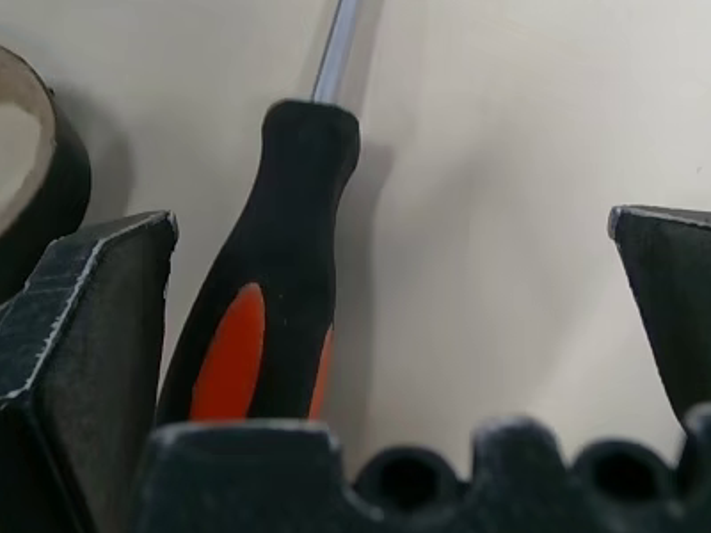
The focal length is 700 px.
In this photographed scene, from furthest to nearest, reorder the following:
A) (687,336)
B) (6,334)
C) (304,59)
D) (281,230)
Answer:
(304,59), (281,230), (687,336), (6,334)

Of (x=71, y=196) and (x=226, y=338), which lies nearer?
(x=226, y=338)

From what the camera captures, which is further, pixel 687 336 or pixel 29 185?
pixel 29 185

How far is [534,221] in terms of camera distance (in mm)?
133

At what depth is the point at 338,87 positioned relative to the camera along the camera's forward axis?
0.142m

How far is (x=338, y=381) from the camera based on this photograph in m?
0.121

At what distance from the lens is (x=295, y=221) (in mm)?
117

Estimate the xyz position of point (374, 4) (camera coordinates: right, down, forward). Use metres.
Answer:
(0.004, -0.058, 0.151)

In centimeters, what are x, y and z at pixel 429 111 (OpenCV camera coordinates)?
(1.5, -3.2, 14.1)

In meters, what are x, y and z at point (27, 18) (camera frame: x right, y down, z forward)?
(-0.071, -0.053, 0.146)

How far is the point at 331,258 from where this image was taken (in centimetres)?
11.8

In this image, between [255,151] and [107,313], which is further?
[255,151]

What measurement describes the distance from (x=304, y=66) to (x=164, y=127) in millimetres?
32

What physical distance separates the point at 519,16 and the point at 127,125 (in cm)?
8.7

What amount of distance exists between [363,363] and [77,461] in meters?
0.063

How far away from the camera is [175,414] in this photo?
0.093 meters

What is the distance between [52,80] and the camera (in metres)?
0.140

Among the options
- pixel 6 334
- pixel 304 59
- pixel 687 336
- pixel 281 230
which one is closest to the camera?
pixel 6 334

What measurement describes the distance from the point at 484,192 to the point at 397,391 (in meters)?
0.042

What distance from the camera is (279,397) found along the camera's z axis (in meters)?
0.102

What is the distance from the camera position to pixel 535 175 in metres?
0.137

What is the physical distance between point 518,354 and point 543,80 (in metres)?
0.060
